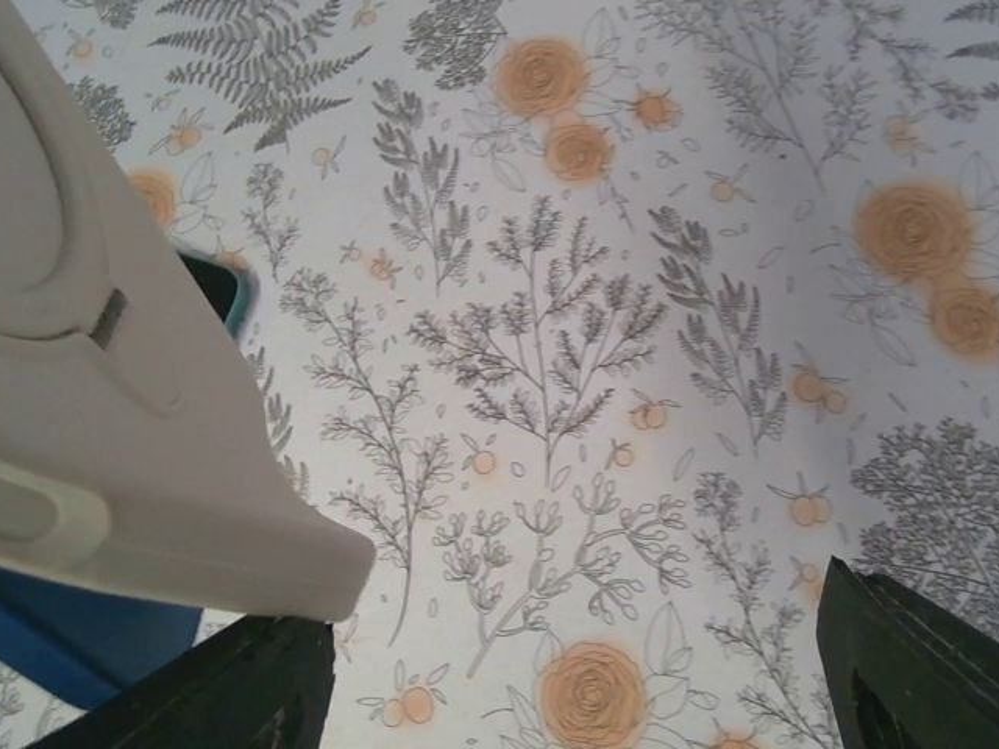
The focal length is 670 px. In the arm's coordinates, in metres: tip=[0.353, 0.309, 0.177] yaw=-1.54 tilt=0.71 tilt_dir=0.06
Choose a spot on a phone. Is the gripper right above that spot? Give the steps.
Phone: pixel (223, 284)
Going straight down, the gripper lands at: (608, 583)
Gap right in the image ≈ -0.162 m
Gap up in the image ≈ 0.123 m
Image right, in the arm's axes = (cos(yaw), sin(yaw)) = (cos(-1.54), sin(-1.54)) = (0.031, -1.000)
Image up, in the arm's axes = (-sin(yaw), cos(yaw)) = (1.000, 0.031)
Move = gap right * image right + gap up * image up = -0.162 * (0.031, -1.000) + 0.123 * (1.000, 0.031) = (0.118, 0.166) m
New position = tip + move = (0.353, 0.309) + (0.118, 0.166) = (0.471, 0.475) m
Length of the move = sqrt(0.118^2 + 0.166^2) = 0.204 m
Lined up (within 0.02 m)? 0.204 >= 0.02, so no
